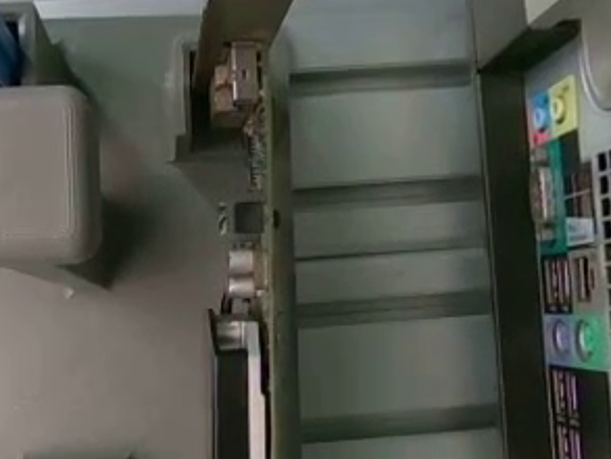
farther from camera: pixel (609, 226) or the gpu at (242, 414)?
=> pixel (609, 226)
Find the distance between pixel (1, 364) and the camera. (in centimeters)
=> about 26.2 cm
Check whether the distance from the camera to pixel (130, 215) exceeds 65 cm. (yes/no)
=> no
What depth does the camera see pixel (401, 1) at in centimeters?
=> about 29.9 cm
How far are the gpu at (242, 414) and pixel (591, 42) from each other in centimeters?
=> about 14.2 cm
